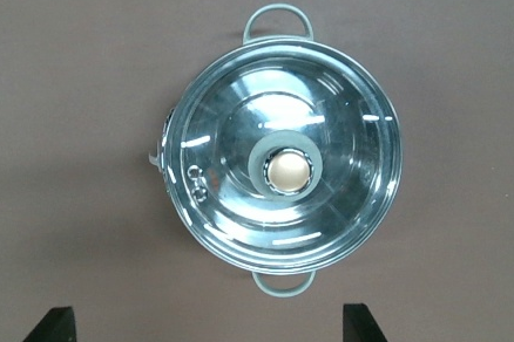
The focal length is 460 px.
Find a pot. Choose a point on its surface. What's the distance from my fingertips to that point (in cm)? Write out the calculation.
Where the fingertips would meet: pixel (210, 313), depth ≈ 16.4 cm
Pot: pixel (284, 169), depth ≈ 40.7 cm
Ahead = object depth - fingertip depth = 40.7 - 16.4 = 24.3 cm
Right of the fingertips ≈ 5.1 cm
Down from the fingertips ≈ -4.1 cm
Straight-line distance = √(ahead² + right² + down²) = √(24.3² + 5.1² + (-4.1)²) = 25.2 cm
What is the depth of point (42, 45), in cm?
56.7
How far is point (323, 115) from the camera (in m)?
0.548
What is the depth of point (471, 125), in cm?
58.6
